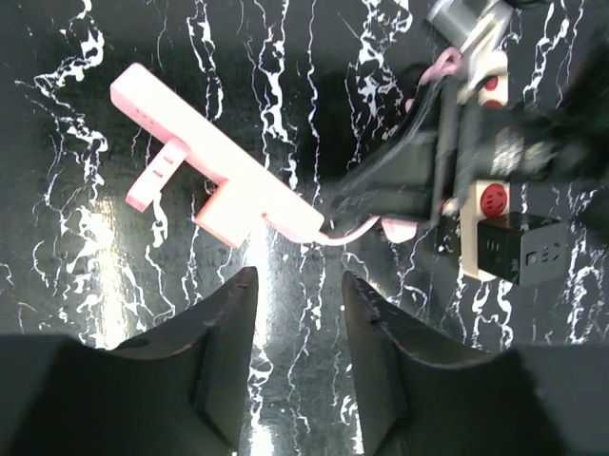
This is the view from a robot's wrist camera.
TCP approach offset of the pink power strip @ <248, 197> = 13.9 centimetres
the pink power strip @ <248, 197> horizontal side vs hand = left
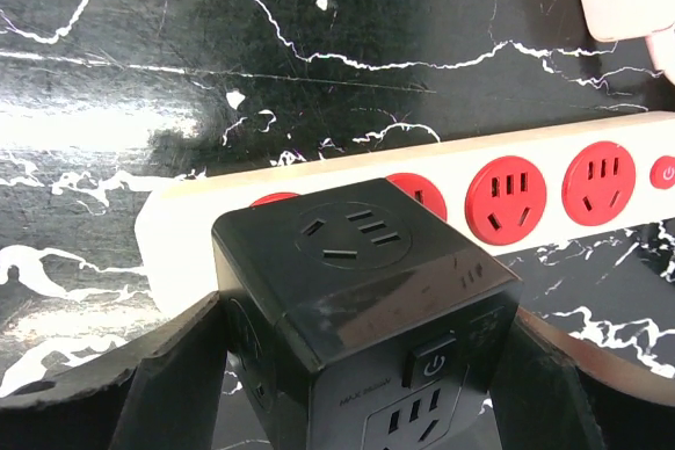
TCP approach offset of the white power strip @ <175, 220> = 2.2 centimetres
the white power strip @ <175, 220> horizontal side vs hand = left
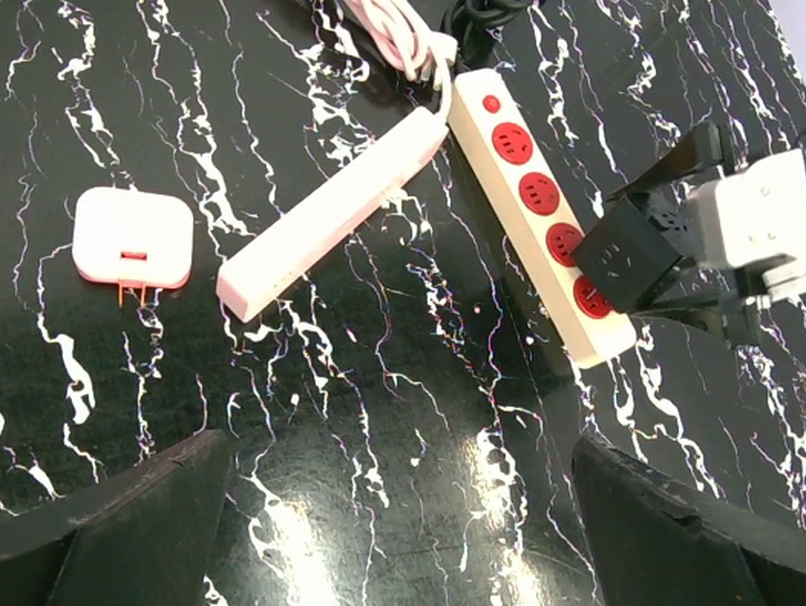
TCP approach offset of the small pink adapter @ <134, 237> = 20.6 centimetres
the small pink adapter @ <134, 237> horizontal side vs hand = left
